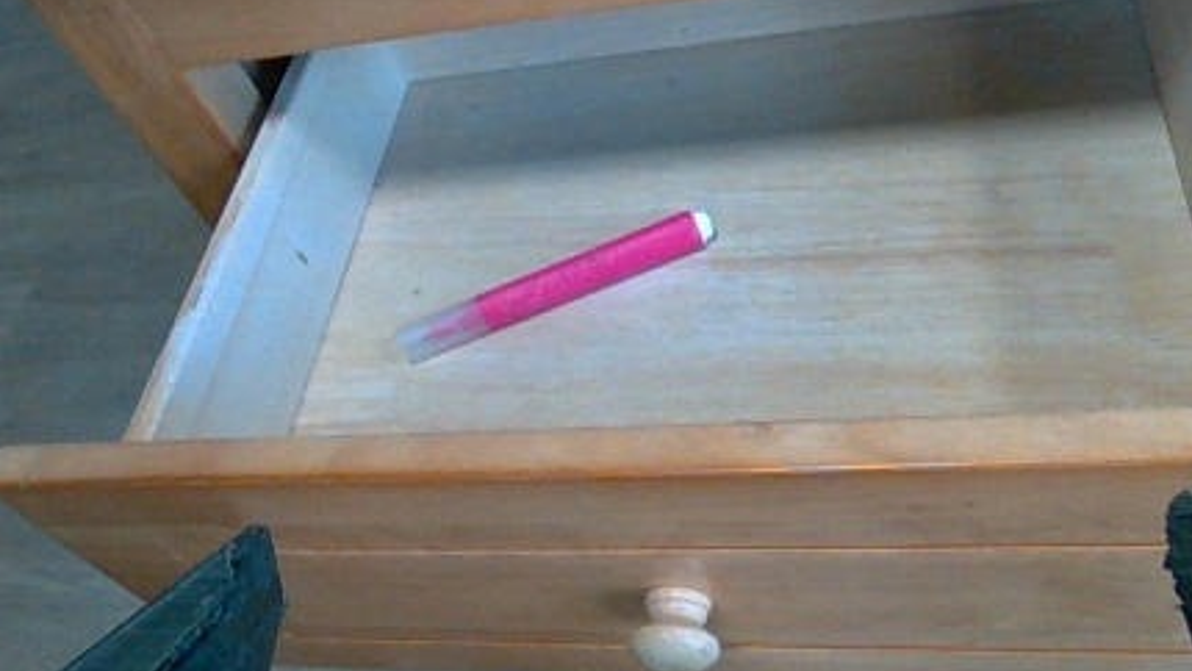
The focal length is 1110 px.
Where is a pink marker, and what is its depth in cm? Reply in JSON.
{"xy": [558, 286], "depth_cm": 43.8}
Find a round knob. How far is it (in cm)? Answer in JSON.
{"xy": [675, 630], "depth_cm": 29.6}
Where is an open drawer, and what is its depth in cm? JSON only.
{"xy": [675, 475], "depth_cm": 25.8}
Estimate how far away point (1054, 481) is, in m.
0.240
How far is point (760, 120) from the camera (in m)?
0.475
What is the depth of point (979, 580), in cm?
28.3
